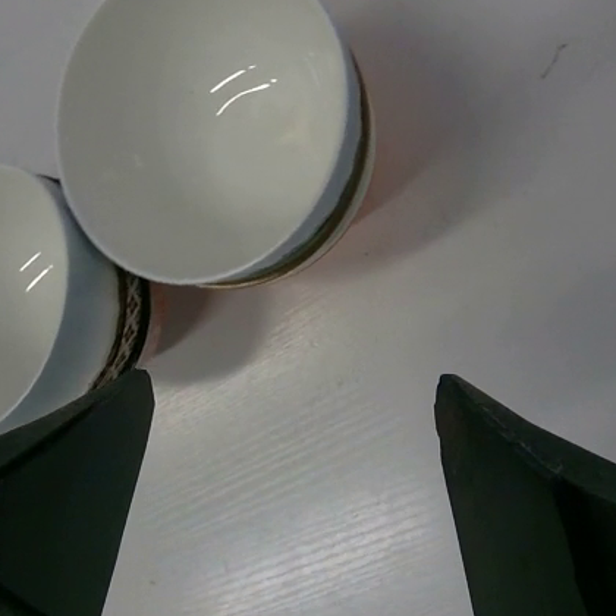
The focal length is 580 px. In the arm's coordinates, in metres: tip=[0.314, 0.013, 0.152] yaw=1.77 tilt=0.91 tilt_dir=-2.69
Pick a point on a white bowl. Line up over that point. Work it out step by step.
White bowl: at (209, 106)
Where the gripper would land: (394, 351)
Gap right in the picture ≈ -0.063 m
Gap up in the picture ≈ 0.106 m
Picture right, in the arm's axes = (cos(yaw), sin(yaw)) = (cos(1.77), sin(1.77)) = (-0.198, 0.980)
Picture up, in the arm's axes = (-sin(yaw), cos(yaw)) = (-0.980, -0.198)
Move = gap right × picture right + gap up × picture up = -0.063 × (-0.198, 0.980) + 0.106 × (-0.980, -0.198) = (-0.091, -0.083) m
Target = tip + move = (0.314, 0.013) + (-0.091, -0.083) = (0.223, -0.070) m
Length of the move = √((-0.091)² + (-0.083)²) = 0.123 m
Lined up before moving (within 0.02 m)? 0.123 ≥ 0.02, so no
